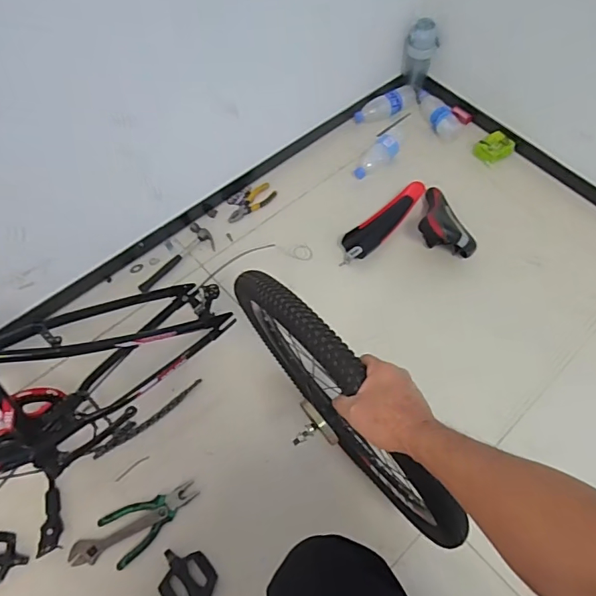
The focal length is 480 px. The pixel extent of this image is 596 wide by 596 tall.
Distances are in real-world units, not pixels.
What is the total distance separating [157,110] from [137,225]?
27.0 centimetres

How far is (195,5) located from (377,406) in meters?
0.906

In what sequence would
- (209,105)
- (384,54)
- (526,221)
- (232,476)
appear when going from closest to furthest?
1. (232,476)
2. (209,105)
3. (526,221)
4. (384,54)

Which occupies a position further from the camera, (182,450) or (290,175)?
(290,175)

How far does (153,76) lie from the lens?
104.1 cm

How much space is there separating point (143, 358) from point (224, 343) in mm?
178

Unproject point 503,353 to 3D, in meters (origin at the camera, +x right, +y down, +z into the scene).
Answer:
(0.525, 0.141, 1.182)

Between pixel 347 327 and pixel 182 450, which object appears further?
pixel 347 327

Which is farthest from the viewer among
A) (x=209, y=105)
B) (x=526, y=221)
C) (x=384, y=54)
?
(x=384, y=54)

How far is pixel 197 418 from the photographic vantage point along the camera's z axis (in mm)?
1050

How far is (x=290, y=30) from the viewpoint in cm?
115.9

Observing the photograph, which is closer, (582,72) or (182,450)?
(182,450)

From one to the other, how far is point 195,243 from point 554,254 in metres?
0.937

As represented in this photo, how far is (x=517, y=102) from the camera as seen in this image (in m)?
1.349

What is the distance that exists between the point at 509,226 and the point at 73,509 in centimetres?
120.9

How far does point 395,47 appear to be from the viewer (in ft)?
4.510

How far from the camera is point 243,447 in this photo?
3.357 ft

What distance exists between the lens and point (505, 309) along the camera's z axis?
1199 mm

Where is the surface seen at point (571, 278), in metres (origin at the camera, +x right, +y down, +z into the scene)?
(0.710, -0.049, 1.191)

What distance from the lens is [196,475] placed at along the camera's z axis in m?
0.994

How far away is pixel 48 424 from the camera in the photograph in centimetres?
90.7

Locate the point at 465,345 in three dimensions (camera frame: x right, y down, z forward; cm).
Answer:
(42.9, 12.3, 119.1)

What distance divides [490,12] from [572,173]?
49.3 cm
